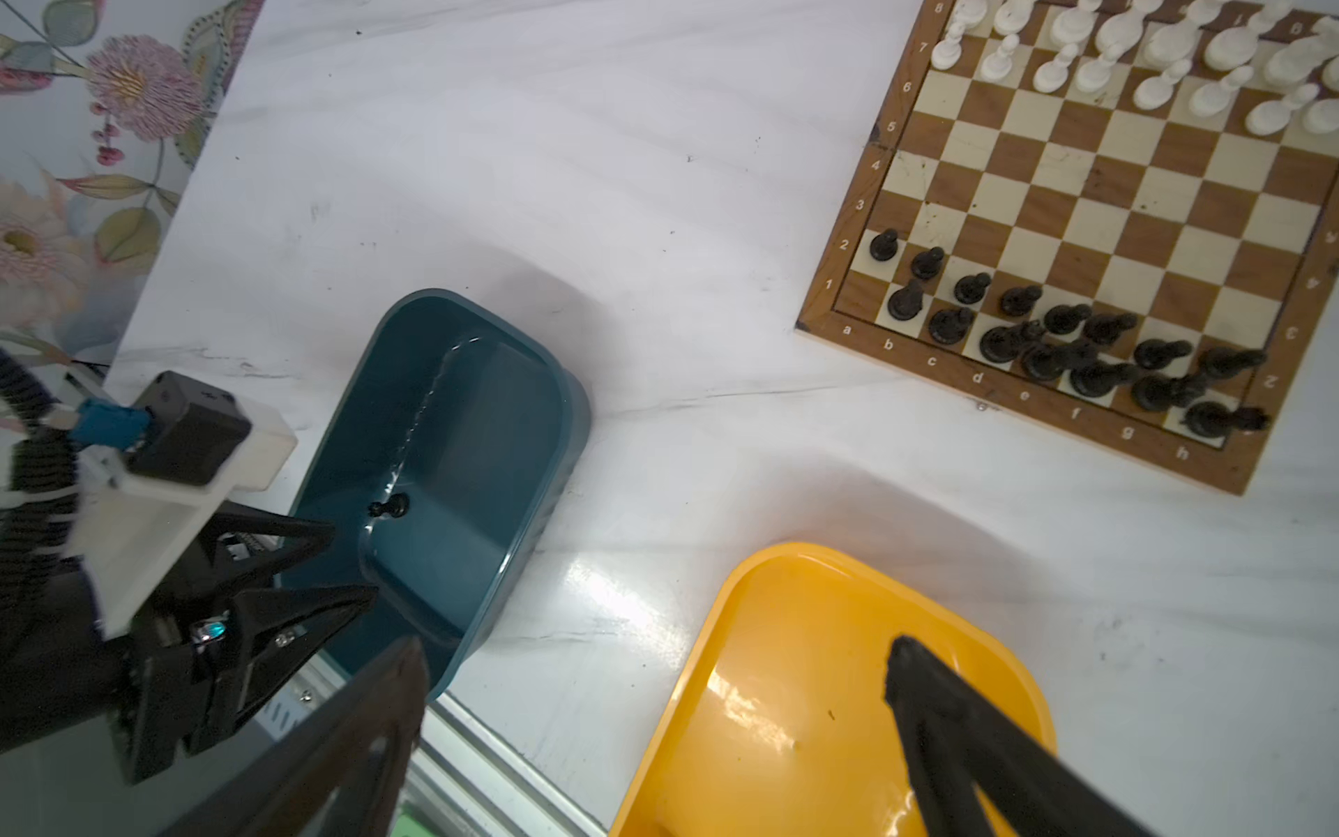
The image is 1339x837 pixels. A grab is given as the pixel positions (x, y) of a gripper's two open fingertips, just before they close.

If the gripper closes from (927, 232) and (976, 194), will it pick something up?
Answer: No

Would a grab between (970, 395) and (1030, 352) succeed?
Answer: No

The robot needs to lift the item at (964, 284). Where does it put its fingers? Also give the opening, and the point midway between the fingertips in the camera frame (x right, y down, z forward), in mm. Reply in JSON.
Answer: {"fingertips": [[951, 269], [990, 312]], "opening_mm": 32, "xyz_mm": [186, -57, 273]}

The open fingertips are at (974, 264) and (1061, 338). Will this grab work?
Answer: No

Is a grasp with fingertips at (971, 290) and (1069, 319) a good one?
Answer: No

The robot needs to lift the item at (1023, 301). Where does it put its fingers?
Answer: [[1015, 349], [1023, 252]]

